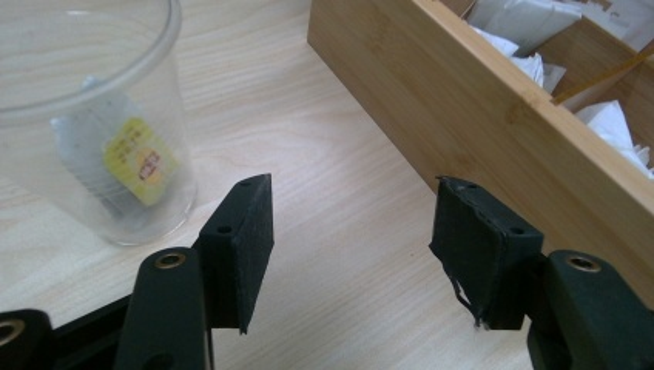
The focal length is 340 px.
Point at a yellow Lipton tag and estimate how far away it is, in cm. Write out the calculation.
Pixel: (142, 164)
Opposite edges: (121, 182), (162, 141)
Size in pixels = √((162 - 121)² + (182 - 141)²) = 58 px
Physical size ≈ 1.8 cm
Distance from the camera = focal length × physical size / size in pixels = 340 × 1.8 / 58 = 10.6 cm
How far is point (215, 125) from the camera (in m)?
0.189
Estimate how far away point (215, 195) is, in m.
0.167
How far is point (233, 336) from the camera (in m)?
0.136
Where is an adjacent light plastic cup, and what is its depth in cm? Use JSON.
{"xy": [94, 150], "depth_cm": 8.6}
